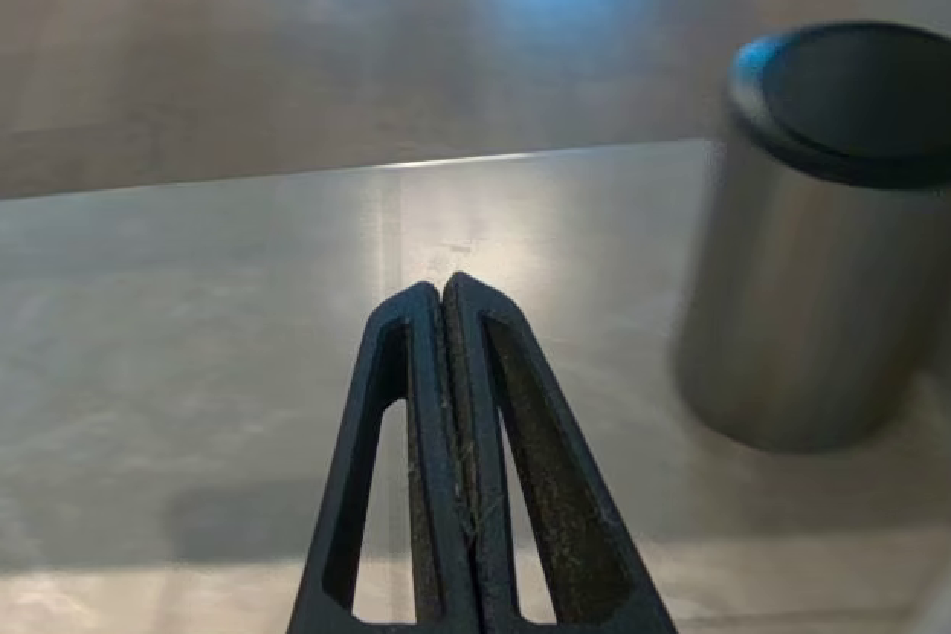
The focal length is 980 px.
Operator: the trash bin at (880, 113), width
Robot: About 0.183 metres across.
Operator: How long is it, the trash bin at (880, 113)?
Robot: About 0.344 metres, I think.
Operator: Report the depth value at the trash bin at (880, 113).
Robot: I'd say 0.672 metres.
